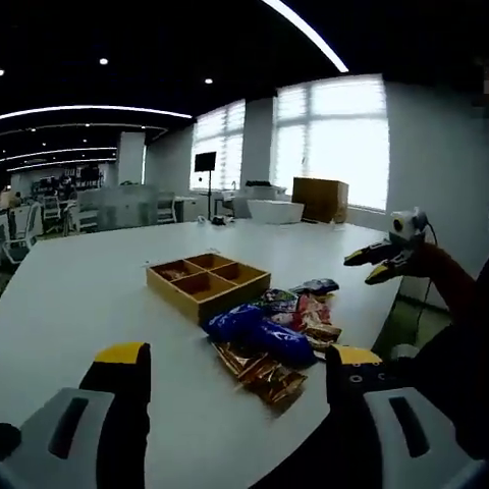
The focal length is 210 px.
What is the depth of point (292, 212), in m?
1.53
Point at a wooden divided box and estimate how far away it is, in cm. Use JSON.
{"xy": [204, 285], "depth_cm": 46.0}
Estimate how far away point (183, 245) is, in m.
0.82
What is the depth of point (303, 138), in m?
2.56
